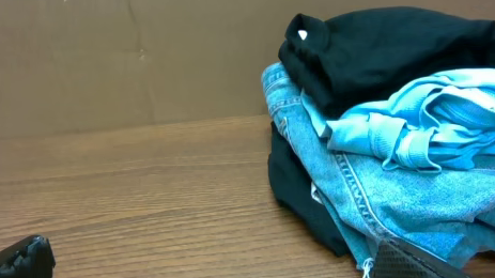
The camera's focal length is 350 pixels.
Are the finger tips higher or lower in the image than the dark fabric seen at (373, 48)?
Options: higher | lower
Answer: lower
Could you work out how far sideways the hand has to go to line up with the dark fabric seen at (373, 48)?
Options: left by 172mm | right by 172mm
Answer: right by 172mm
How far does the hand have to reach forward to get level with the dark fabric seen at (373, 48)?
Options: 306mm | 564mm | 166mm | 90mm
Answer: 306mm
